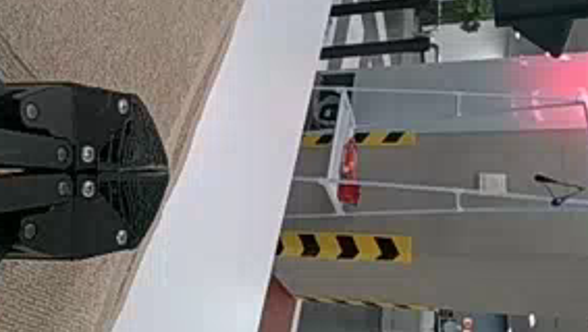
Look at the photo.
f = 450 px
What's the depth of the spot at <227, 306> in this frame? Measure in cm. 39.0
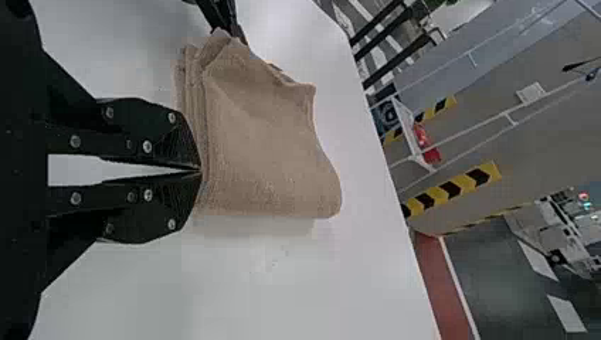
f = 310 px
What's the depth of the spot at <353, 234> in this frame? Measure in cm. 42.9
